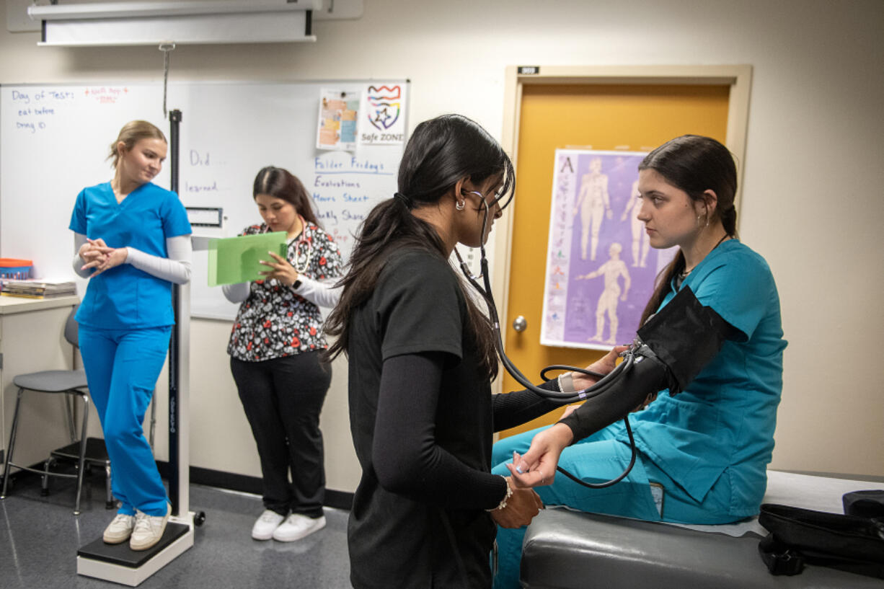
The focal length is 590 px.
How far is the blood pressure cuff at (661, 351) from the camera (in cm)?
114.2
